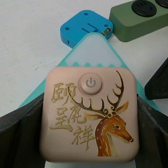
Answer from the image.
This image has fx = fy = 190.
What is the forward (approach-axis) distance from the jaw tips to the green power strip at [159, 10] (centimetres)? 16.5 centimetres ahead.
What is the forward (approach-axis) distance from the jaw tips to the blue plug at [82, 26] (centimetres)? 13.1 centimetres ahead.
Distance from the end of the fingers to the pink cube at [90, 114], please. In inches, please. 1.7 inches, roughly.
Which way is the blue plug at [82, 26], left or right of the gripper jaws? Hmm, left.
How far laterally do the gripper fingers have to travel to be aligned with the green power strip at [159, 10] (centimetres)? About 8.9 centimetres right.
